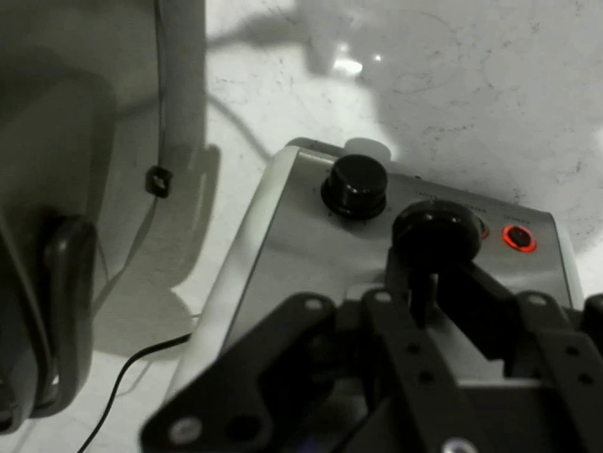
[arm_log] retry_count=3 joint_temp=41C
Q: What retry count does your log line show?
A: 3 retries
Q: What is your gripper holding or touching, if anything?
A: My gripper is right by a black knob-like part on the silver appliance, but I can't be sure whether it's touching it.
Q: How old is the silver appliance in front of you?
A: I can't tell its age from the photo.
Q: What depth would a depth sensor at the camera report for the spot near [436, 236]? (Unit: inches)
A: 6.4 inches
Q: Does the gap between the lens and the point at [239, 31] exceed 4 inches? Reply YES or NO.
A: YES
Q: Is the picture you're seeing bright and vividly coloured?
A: No, it looks rather dim and mostly grey, with a bright glare spot near the top.
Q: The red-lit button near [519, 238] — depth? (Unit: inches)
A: 8.0 inches
